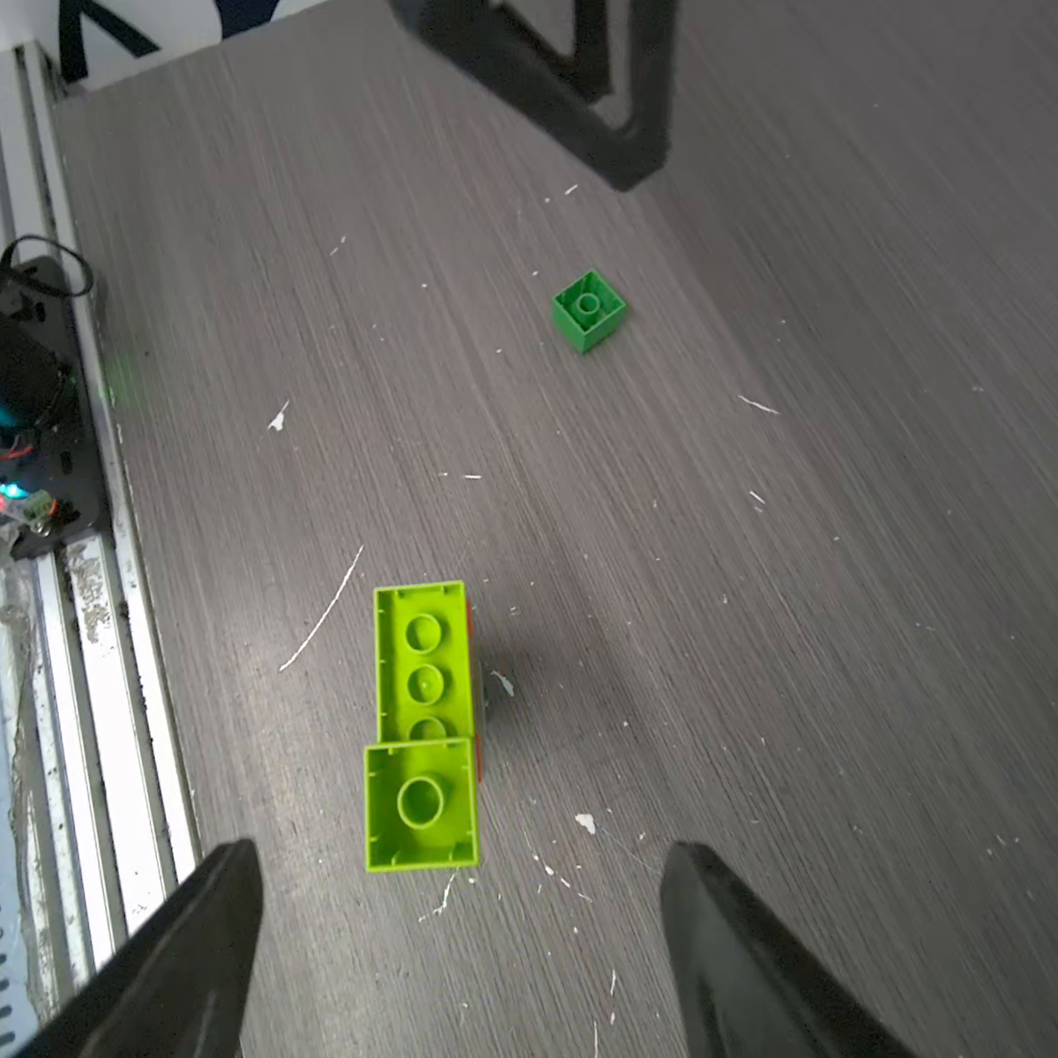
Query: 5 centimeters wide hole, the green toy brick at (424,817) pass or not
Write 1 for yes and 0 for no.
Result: 1
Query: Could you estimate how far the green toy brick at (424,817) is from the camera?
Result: ~16.9 centimeters
